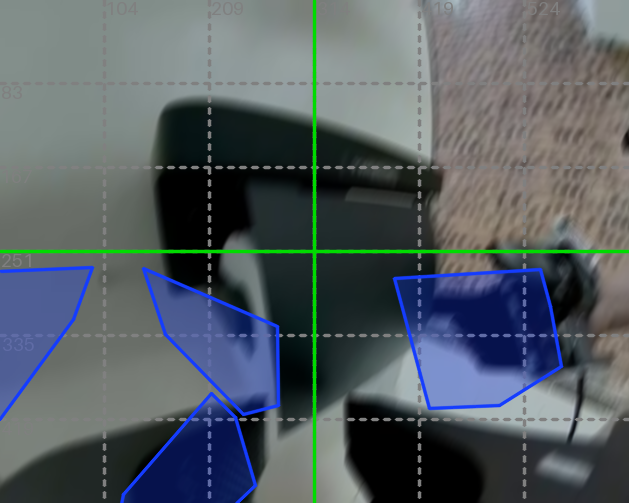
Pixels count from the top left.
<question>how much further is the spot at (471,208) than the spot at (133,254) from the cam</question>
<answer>1.280 m.</answer>
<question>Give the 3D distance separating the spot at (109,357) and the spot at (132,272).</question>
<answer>0.070 m.</answer>
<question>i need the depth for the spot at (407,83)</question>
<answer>0.294 m.</answer>
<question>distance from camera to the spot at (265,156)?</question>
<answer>0.085 m.</answer>
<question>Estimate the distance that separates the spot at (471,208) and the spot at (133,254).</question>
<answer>1.778 m.</answer>
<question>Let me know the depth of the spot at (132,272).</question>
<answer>0.134 m.</answer>
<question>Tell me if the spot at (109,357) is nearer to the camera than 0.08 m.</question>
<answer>Nope.</answer>
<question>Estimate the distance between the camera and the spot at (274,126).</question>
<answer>0.076 m.</answer>
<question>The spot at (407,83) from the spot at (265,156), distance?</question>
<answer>0.337 m.</answer>
